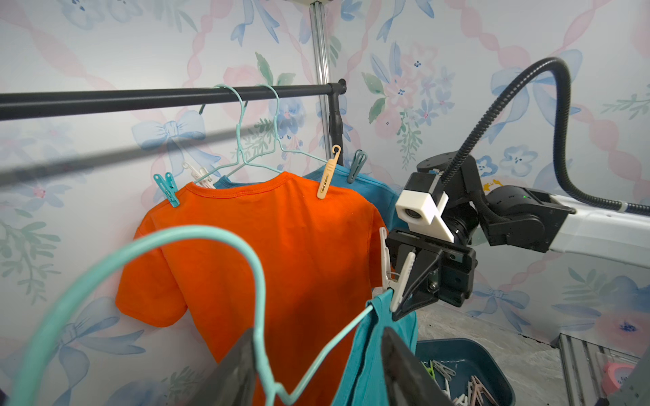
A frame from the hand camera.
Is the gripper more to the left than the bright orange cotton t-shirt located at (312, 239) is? No.
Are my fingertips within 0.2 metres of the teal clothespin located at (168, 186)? No.
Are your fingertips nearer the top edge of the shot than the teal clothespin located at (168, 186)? No.
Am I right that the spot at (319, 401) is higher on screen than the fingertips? No.
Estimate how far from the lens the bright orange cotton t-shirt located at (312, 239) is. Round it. 0.38 metres.
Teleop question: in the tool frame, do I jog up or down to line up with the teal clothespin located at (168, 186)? Down.
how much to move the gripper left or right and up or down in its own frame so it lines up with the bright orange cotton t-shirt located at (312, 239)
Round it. 0.01 metres to the left and 0.13 metres down.
